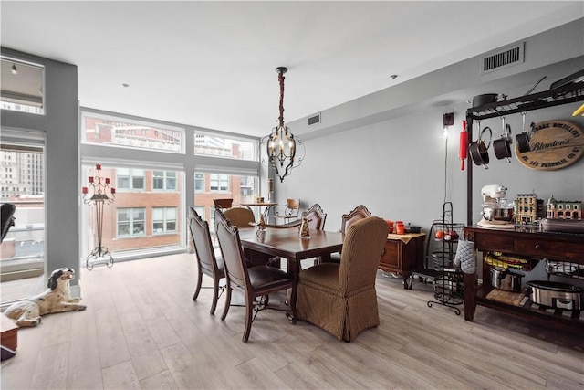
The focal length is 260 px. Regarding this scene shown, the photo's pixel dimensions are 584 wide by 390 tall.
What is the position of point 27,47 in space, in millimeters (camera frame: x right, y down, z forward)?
(-2796, -1555, 2781)

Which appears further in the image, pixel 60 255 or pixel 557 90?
pixel 60 255

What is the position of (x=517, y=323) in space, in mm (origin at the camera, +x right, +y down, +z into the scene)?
(2067, 1177, 2404)

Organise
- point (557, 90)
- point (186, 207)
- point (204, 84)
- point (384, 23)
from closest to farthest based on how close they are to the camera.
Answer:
point (557, 90) < point (384, 23) < point (204, 84) < point (186, 207)

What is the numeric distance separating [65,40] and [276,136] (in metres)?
2.31

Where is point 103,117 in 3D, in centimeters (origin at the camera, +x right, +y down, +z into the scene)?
(-340, -140, 473)

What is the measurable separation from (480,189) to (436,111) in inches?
48.3

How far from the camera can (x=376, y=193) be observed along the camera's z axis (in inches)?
176

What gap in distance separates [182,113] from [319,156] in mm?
2813

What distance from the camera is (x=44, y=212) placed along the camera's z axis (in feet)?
9.88

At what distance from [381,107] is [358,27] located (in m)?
1.67

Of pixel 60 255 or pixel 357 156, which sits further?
pixel 357 156

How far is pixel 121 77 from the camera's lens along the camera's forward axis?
345cm

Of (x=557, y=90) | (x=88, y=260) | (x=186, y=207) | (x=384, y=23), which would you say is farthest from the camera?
(x=186, y=207)

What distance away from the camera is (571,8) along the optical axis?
2172mm

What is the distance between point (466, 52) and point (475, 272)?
2317 millimetres

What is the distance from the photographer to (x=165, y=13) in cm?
225

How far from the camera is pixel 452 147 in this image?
3570 mm

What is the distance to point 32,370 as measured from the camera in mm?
1797

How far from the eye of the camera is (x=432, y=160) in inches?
148

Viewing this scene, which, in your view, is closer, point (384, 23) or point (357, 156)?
point (384, 23)

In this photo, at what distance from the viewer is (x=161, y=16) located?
229 cm

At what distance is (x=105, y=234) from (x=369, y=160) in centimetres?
493
